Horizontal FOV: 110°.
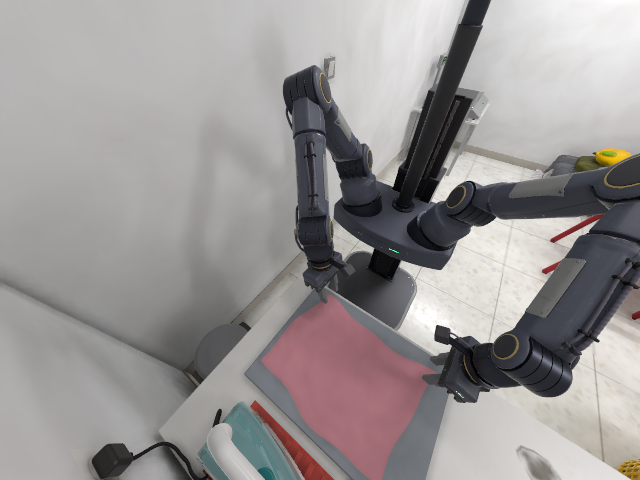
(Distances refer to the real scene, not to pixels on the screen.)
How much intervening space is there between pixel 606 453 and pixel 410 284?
3.743ft

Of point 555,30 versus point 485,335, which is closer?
point 485,335

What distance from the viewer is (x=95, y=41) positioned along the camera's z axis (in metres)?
0.462

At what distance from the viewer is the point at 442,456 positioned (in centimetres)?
45.8

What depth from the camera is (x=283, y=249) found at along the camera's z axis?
4.902 feet

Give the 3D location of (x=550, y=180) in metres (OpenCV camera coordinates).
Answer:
(0.446, -0.115, 0.434)

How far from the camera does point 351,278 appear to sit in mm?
1394

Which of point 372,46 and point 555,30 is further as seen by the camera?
point 555,30

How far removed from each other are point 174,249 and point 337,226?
1.415m

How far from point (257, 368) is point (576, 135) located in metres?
3.664

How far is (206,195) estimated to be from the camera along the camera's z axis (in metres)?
0.835

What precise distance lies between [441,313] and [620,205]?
1.371 metres

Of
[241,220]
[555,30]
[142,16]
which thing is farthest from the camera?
[555,30]

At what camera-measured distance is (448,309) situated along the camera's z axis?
1.534 metres

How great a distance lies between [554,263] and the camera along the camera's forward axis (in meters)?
1.674

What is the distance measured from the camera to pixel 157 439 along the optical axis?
0.482 meters

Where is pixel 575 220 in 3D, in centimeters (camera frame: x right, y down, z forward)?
(244.7, -18.7, 214.7)

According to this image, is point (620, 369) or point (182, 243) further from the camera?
point (620, 369)

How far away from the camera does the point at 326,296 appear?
0.619m

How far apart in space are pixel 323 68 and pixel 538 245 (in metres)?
2.231

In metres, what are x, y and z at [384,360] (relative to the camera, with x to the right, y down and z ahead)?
(0.163, 0.304, 0.566)

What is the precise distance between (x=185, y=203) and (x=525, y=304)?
2139mm

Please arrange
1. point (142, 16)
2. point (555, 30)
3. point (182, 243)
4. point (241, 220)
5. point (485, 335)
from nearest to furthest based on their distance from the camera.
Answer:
point (142, 16)
point (182, 243)
point (241, 220)
point (485, 335)
point (555, 30)
